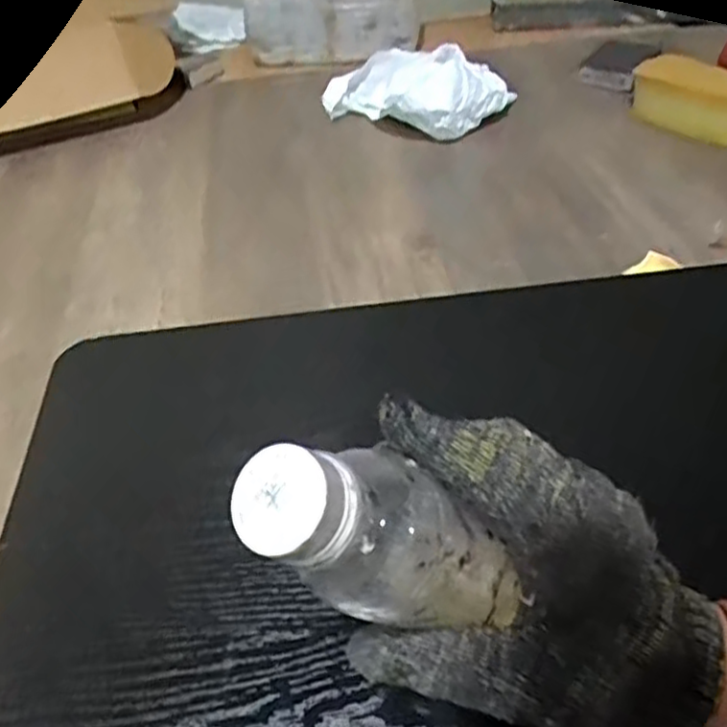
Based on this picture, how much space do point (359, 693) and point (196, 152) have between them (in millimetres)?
693

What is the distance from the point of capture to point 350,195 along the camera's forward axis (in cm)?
72.2

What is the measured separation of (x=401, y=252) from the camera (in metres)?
0.658

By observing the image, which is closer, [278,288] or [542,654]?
[542,654]

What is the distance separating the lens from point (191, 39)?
40.60 inches

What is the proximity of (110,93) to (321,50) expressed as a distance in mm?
283

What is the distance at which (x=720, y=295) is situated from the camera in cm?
49.7

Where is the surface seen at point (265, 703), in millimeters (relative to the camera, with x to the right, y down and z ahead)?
(-40, 139, 296)

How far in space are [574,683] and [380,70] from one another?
0.793 meters

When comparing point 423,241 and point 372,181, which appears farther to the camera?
point 372,181

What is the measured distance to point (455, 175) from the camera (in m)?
0.746

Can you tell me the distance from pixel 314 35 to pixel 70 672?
2.779ft

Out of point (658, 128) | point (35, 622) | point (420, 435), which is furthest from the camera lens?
point (658, 128)

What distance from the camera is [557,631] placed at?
0.772 feet

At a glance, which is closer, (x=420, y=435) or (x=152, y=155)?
(x=420, y=435)

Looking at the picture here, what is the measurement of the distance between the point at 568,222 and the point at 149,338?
1.324 feet

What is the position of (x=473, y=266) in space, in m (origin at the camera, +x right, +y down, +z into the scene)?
(0.095, -0.084, 0.629)

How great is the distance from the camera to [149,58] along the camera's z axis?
34.03 inches

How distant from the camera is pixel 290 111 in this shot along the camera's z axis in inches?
34.67

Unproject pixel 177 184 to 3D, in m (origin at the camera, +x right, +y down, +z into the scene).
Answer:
(-0.203, -0.195, 0.793)

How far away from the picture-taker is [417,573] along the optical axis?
209 millimetres

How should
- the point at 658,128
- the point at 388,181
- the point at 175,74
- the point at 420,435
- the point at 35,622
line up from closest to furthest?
the point at 420,435
the point at 35,622
the point at 388,181
the point at 658,128
the point at 175,74
